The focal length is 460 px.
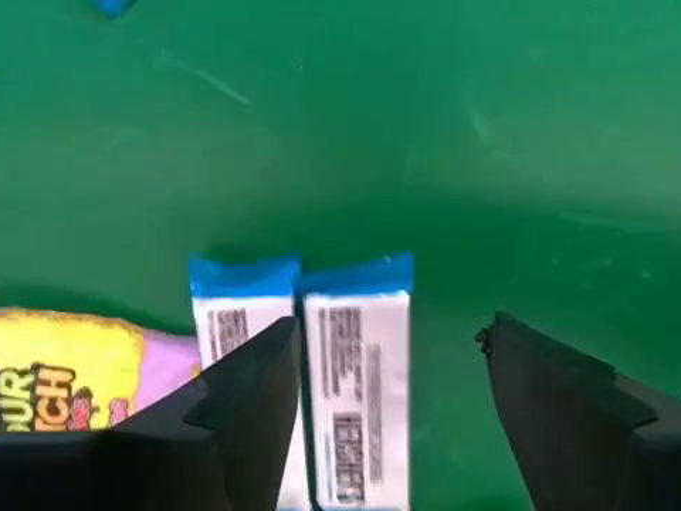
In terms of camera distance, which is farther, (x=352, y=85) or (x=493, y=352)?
(x=352, y=85)

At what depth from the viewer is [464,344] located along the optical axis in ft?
0.447

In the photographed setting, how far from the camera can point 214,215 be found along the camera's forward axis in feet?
0.444

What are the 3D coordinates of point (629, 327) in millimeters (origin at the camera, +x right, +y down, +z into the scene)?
(84, 21, 130)

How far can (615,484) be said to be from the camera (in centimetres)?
6.0

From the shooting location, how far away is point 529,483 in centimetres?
8.3

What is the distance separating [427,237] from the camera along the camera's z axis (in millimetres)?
131

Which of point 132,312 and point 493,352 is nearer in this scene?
point 493,352

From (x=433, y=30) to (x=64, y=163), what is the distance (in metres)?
0.112

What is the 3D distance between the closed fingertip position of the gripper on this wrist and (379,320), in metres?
0.021

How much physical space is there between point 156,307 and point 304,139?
69mm

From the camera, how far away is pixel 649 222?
0.124 meters

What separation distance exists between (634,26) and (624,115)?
0.073ft

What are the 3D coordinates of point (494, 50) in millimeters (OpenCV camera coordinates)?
(40, -54, 119)

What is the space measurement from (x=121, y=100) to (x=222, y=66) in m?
0.031

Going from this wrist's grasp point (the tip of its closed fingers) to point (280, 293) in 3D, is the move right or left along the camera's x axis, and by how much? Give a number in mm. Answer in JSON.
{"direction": "left", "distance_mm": 31}

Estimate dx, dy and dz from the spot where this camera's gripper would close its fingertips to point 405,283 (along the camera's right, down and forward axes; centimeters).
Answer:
(0.4, -1.1, 1.9)

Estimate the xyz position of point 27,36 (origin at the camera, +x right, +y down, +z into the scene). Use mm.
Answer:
(-87, -61, 130)

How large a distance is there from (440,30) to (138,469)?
119 mm

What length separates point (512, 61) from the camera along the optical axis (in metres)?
0.119

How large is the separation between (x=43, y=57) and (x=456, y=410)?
15.9 centimetres

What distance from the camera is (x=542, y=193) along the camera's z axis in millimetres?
125

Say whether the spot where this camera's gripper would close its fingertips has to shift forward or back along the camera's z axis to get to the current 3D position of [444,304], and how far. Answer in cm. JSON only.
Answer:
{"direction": "forward", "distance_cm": 2.6}

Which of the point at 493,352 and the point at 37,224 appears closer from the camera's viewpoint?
the point at 493,352

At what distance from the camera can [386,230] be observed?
0.131 m
